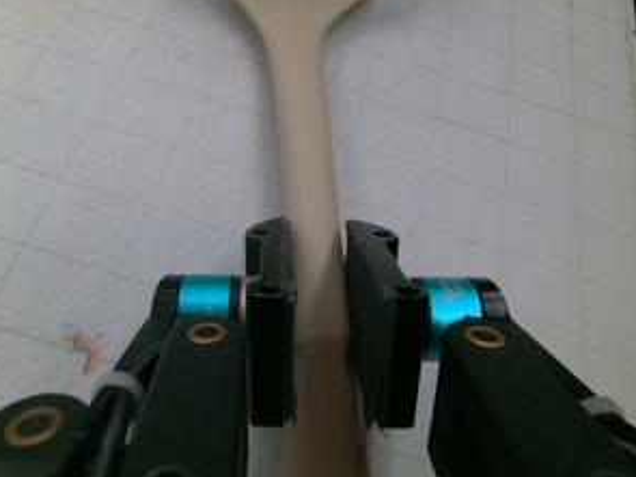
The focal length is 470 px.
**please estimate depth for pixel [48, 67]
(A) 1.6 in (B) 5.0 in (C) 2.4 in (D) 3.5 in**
B

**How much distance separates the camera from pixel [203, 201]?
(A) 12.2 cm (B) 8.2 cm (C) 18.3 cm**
A

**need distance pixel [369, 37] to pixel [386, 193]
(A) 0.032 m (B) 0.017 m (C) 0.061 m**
C

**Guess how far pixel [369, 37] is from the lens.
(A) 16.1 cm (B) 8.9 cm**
A

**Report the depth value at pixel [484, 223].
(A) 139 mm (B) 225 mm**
A

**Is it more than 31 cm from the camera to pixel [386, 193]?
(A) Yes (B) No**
B

